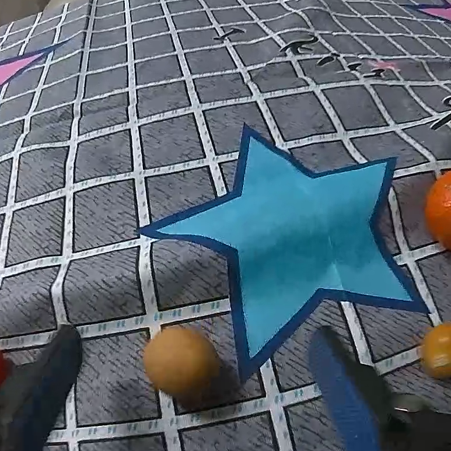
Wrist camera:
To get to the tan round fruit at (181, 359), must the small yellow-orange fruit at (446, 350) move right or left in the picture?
left
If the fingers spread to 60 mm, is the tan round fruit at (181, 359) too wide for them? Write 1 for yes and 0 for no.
0
